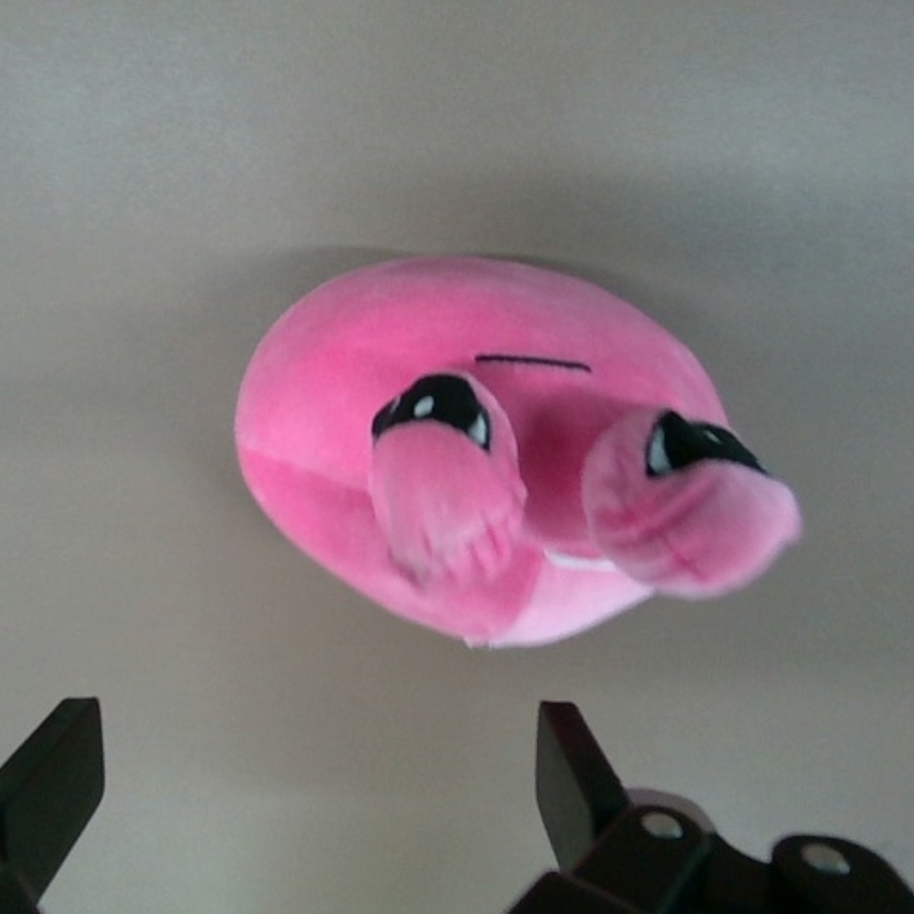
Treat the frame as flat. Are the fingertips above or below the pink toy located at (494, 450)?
The fingertips appear below the pink toy located at (494, 450) in the frame.
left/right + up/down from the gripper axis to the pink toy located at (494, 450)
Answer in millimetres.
It's 40 mm right and 65 mm up.
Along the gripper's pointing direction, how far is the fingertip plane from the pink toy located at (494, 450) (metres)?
0.013 m from the fingertips.
